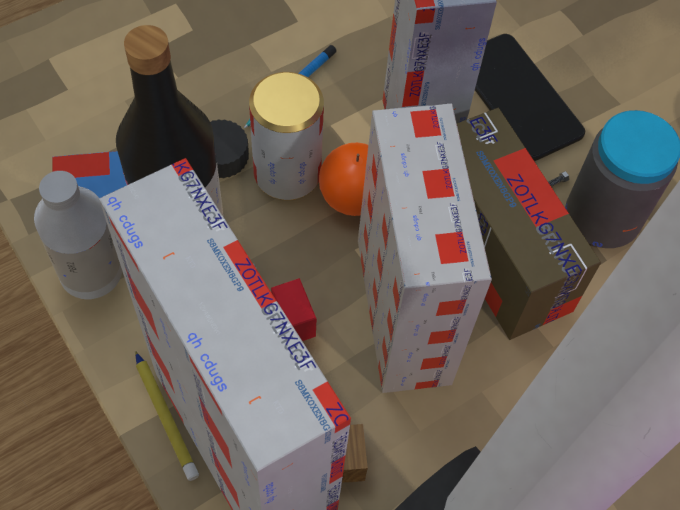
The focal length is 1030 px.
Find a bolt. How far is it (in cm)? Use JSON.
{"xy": [559, 178], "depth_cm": 101.6}
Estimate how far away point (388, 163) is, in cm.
77.2
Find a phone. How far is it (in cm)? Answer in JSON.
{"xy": [525, 98], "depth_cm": 105.9}
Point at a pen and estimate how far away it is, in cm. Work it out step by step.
Pixel: (166, 418)
Edge pixels: (135, 351), (194, 479)
Span in the image = √((194 - 135)² + (479 - 351)²) = 141 px
Real span ≈ 12.8 cm
Distance = focal length × real span / span in the image = 1030 × 12.8 / 141 = 93.5 cm
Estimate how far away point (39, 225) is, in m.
0.852
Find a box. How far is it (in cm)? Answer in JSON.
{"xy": [436, 53], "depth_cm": 89.3}
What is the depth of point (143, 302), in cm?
70.0
